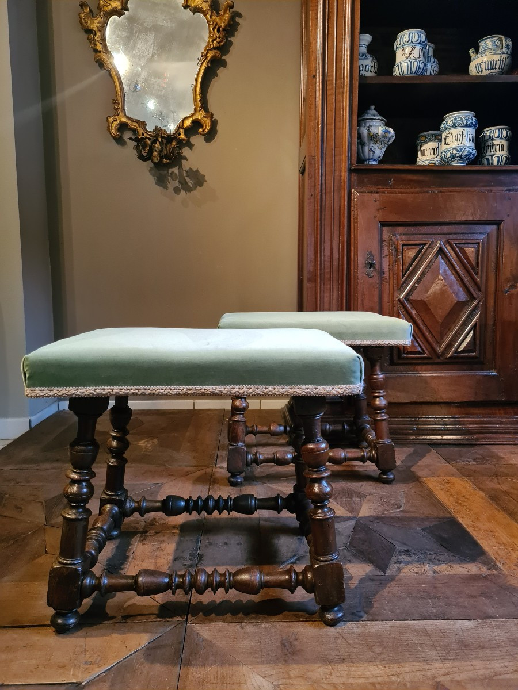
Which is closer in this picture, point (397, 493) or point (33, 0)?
point (397, 493)

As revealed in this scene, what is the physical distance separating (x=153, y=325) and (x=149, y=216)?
54 cm

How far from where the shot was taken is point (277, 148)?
212 centimetres

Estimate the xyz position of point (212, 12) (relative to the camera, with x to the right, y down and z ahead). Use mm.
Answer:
(-216, -1534, 2002)

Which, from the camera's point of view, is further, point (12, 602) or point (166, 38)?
point (166, 38)

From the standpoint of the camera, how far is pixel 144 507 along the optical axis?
3.34 feet

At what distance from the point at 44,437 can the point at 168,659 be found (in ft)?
4.57

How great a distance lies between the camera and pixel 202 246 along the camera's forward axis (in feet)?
7.07

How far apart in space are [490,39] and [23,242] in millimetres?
2125

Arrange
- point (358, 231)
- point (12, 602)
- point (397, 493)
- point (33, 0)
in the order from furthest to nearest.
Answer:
1. point (33, 0)
2. point (358, 231)
3. point (397, 493)
4. point (12, 602)

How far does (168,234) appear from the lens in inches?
84.6

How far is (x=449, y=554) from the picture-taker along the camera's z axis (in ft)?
3.17

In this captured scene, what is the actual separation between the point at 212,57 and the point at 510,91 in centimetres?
131

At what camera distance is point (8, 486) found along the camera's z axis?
1.36 m

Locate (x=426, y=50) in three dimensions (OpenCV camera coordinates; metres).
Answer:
(0.68, -1.19, 1.75)

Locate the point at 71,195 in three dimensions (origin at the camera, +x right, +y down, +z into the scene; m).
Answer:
(-0.92, -0.73, 2.12)

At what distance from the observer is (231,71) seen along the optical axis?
2.07 metres

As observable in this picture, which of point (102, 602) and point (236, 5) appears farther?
point (236, 5)

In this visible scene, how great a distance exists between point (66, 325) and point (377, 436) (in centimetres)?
162

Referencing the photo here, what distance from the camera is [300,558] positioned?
954 mm

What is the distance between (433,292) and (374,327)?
61 cm

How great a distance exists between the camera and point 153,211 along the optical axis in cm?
213

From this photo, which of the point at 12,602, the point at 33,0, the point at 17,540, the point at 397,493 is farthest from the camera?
the point at 33,0
